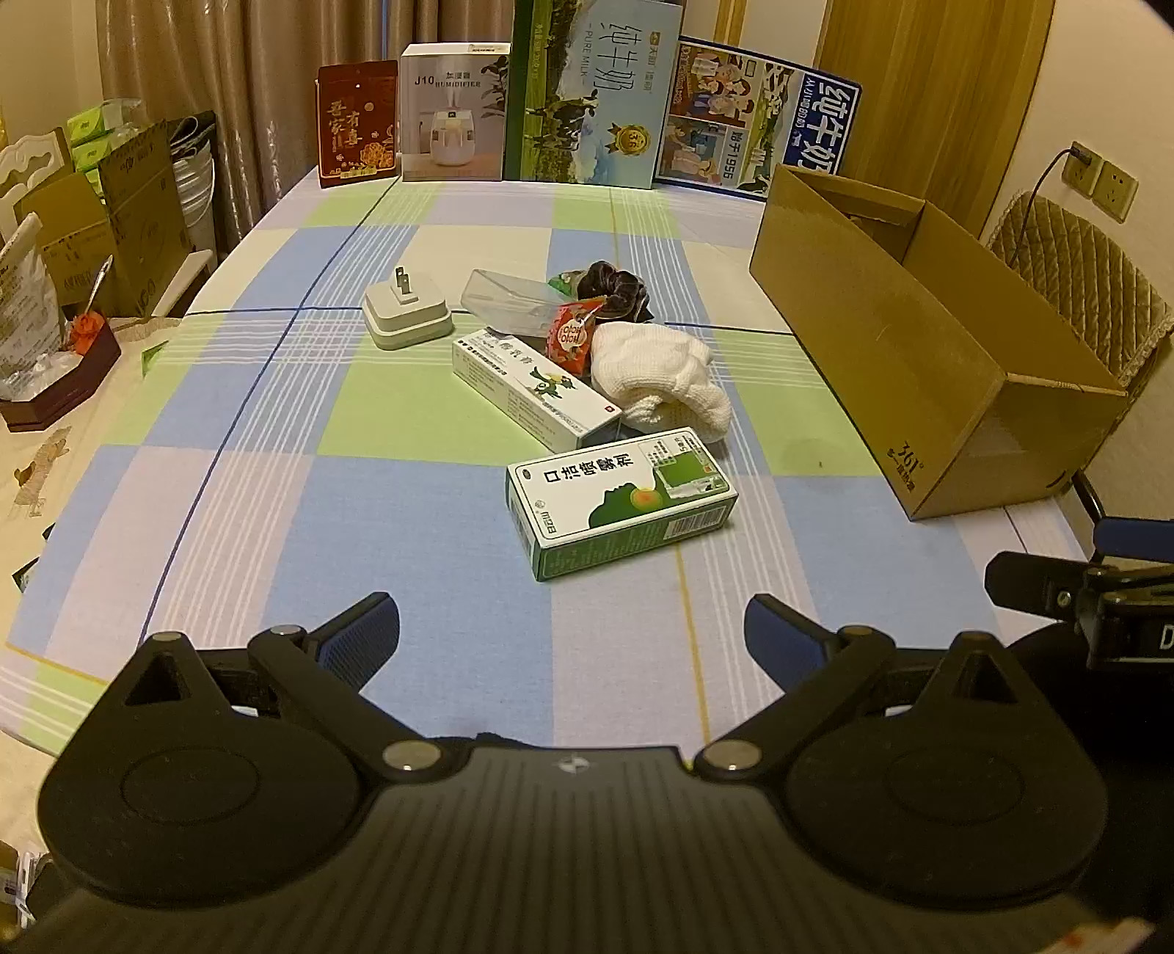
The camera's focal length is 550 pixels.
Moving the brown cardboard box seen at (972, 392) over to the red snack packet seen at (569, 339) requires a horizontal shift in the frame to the left.
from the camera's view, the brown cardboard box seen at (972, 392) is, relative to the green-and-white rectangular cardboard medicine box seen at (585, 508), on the right.
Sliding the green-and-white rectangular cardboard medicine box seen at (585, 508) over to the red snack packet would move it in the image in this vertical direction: up.
